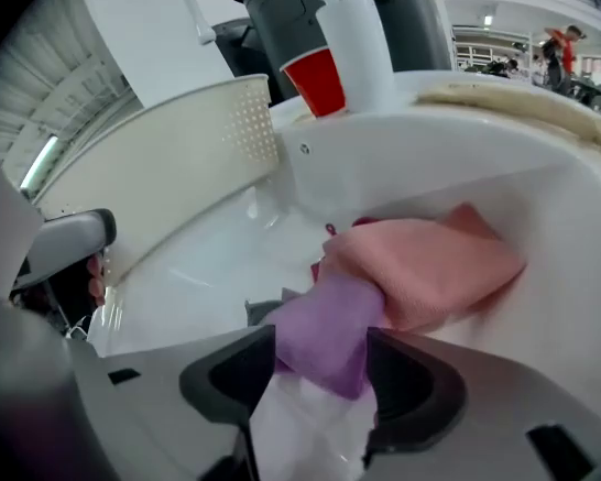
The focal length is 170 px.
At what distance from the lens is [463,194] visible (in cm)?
10.3

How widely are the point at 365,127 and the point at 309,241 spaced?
0.176 meters

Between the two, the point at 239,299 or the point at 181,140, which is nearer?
the point at 181,140

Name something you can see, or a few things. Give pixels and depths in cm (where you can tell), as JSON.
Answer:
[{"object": "purple towel", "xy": [325, 339]}, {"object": "pink towel", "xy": [429, 266], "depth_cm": 10.4}]

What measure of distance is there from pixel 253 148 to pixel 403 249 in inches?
8.83

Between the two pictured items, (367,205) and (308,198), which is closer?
(367,205)

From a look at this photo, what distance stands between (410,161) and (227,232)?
10.81 inches

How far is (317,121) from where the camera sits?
0.602 feet

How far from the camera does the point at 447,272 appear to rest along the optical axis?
96 mm

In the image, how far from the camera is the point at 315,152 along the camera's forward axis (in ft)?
0.693

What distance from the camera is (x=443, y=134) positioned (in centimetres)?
9.1

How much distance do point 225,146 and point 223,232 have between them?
13.5 centimetres

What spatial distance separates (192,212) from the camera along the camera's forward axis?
0.200 meters

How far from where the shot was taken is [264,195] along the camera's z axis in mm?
288

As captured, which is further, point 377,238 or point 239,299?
point 239,299

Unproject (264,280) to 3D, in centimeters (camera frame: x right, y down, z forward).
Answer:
(-5.6, 6.1, 25.3)

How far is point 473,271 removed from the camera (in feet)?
0.280

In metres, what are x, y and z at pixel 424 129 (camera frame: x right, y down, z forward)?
(0.099, -0.094, 0.101)
